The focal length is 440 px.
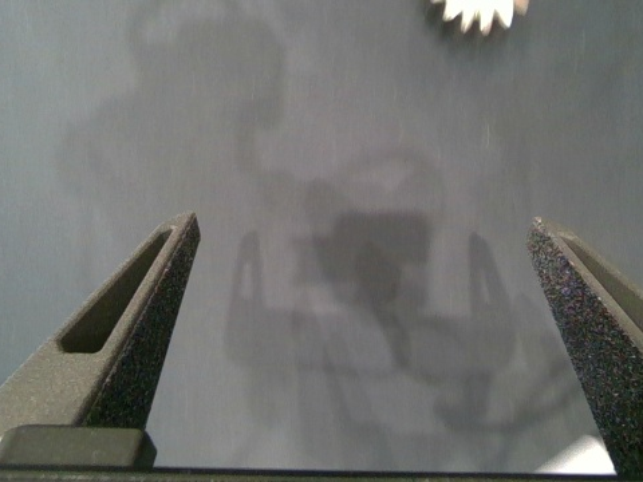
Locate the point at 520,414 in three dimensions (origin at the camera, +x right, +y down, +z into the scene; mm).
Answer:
(91, 80, 197)

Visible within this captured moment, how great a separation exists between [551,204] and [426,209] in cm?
5.5

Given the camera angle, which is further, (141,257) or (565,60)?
(565,60)

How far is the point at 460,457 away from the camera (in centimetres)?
19.9

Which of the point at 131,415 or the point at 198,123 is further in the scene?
the point at 198,123

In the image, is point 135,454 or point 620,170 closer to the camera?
point 135,454

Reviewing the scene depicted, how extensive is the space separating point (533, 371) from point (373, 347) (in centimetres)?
7.4

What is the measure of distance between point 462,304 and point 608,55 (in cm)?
12.6

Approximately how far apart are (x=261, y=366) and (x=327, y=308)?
0.04 metres

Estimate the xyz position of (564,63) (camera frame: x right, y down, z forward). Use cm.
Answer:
(10.6, -7.7, 18.7)

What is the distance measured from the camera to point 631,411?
7.9 centimetres

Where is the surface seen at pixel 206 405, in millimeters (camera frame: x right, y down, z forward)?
(-53, 76, 202)

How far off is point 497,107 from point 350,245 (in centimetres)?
8.9

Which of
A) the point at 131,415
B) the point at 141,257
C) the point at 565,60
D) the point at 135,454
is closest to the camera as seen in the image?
the point at 135,454

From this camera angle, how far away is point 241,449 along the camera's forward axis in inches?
7.98

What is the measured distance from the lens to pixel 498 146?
0.19m

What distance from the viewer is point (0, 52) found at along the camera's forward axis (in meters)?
0.20

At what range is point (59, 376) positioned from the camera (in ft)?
0.24

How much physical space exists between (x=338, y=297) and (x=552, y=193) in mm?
106

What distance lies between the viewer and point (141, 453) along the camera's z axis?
62 millimetres

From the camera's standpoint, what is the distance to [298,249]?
0.20 metres

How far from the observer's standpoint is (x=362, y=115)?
191mm

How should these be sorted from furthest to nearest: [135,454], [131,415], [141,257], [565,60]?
[565,60]
[141,257]
[131,415]
[135,454]
